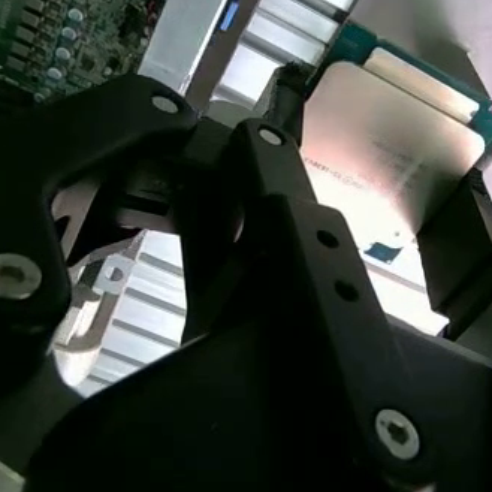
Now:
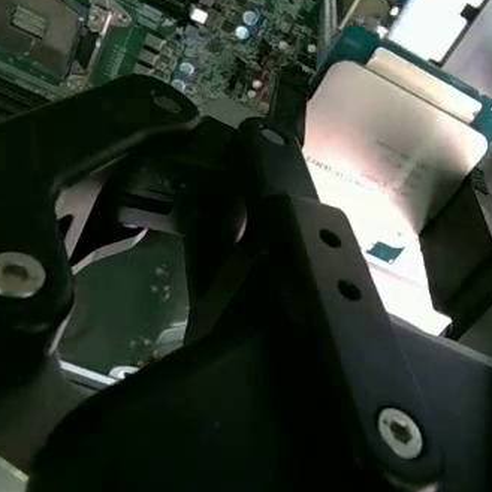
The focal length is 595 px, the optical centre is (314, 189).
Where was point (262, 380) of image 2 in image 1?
on the gripper
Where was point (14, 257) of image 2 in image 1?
on the gripper
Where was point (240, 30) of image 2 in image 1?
out of view
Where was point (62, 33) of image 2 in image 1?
out of view
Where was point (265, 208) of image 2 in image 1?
on the gripper
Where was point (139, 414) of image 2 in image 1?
on the gripper
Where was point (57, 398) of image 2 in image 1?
on the gripper
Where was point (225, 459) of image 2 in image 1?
on the gripper
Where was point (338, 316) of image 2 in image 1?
on the gripper
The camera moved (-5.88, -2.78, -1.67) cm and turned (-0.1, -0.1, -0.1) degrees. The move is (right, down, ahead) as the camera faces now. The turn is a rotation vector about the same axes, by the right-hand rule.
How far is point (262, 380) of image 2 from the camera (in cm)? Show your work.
Same point in image 1: it moves with the camera, so can't triangulate
Estimated depth ≈ 7.4 cm
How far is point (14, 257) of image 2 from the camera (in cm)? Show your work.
Same point in image 1: it moves with the camera, so can't triangulate
Estimated depth ≈ 7.0 cm
